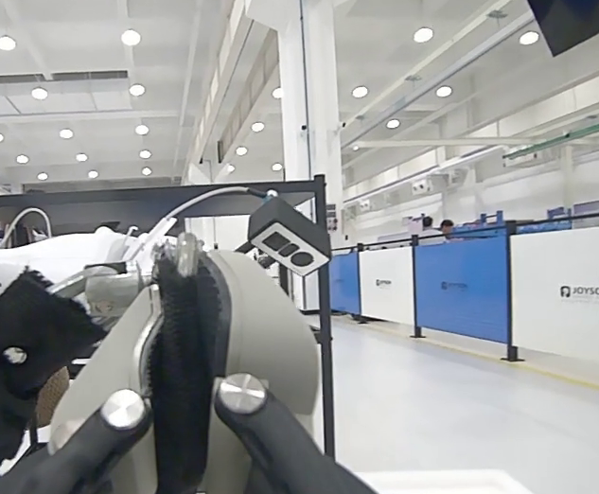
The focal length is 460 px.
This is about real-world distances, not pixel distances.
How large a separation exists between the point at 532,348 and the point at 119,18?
192.58 inches

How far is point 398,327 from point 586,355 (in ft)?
7.62

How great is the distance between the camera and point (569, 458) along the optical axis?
215.0 centimetres

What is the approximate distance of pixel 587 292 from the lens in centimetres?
346.5

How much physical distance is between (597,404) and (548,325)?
852 millimetres

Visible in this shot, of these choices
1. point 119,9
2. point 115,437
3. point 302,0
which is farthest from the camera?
point 119,9

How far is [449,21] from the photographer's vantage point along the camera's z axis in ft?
16.57

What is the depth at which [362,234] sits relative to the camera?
6.25 meters

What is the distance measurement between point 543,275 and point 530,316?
1.096 ft

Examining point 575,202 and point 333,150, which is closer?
point 333,150

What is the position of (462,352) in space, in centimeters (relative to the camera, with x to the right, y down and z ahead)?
(143.8, 98.0, 441.6)

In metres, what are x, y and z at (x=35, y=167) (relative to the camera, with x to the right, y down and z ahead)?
(-3.747, -1.155, 5.956)

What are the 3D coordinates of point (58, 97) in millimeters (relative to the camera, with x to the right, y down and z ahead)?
(-3173, -1979, 5638)

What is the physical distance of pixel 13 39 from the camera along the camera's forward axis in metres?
4.54

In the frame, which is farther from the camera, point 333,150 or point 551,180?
point 551,180

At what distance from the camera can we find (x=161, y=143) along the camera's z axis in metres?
6.44

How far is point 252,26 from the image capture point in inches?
177.52

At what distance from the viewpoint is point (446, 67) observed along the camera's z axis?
5.50m

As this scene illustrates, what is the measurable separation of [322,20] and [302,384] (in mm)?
4350

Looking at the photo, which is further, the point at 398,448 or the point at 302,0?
the point at 302,0

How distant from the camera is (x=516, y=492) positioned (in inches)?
20.17

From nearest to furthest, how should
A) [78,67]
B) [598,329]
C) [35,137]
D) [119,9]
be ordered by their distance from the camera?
[598,329], [119,9], [78,67], [35,137]

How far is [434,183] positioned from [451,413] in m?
4.00
